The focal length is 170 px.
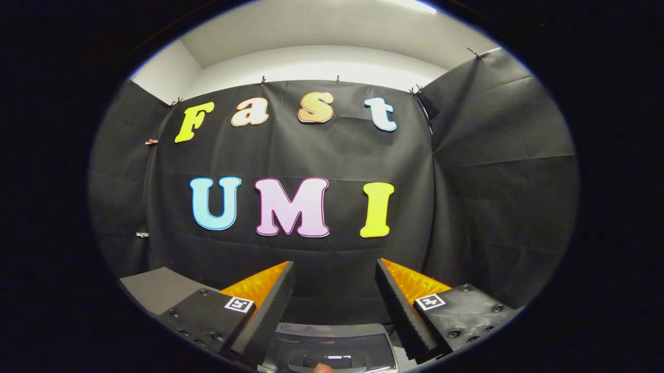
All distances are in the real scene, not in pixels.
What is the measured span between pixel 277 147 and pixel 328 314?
104.7 centimetres

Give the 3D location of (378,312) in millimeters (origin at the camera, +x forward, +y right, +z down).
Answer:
(706, 242, 772)

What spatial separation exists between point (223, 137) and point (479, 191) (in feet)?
4.279

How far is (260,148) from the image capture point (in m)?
0.775

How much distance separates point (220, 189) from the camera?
0.723 m

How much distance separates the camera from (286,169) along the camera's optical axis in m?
0.785

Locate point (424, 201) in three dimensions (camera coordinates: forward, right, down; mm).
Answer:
(790, 457, 46)

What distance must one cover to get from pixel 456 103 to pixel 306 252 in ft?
3.863

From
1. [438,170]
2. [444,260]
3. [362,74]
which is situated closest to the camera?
[444,260]

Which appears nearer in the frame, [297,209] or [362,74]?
[297,209]

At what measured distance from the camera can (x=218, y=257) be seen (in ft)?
2.233

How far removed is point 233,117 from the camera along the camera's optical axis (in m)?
0.760

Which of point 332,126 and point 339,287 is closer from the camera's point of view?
point 339,287

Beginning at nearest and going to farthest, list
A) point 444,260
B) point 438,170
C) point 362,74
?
point 444,260 < point 438,170 < point 362,74

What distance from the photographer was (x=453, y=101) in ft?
2.028

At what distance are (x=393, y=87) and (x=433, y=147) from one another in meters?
0.582

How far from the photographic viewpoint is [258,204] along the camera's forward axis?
0.752 metres

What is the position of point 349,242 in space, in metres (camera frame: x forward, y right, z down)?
(0.767, 0.065, 0.265)

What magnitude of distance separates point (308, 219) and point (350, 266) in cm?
33.4

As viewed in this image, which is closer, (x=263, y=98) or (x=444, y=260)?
(x=444, y=260)

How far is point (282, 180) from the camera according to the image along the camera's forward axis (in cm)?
77.9

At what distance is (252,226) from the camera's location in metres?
0.735

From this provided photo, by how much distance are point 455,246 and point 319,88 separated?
1252 millimetres
